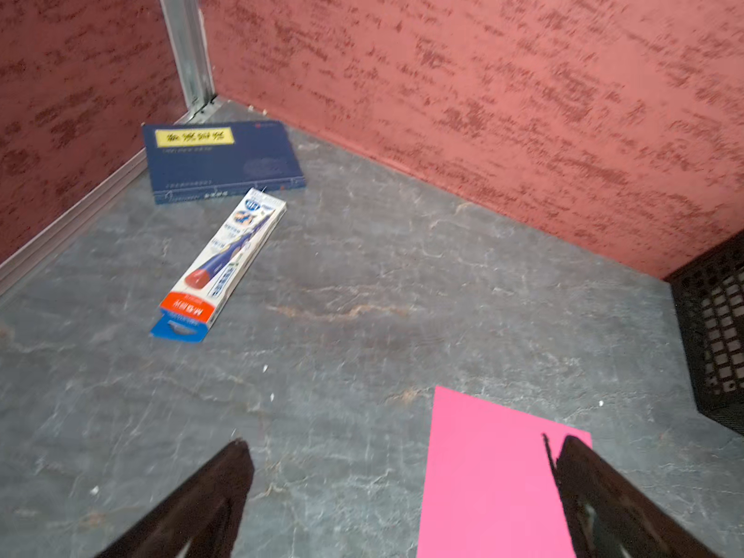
To keep the small boxed package @ [190, 307] in the shot while discarding one half, left or right, which half goes? Answer in JSON. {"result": "right"}
Which image direction, left or right, takes a centred tool toward the navy booklet @ [212, 159]? Answer in JSON. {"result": "left"}
Would a small pan to the right move the small boxed package @ [190, 307] closer to the edge of the picture? Answer in JSON. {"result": "yes"}
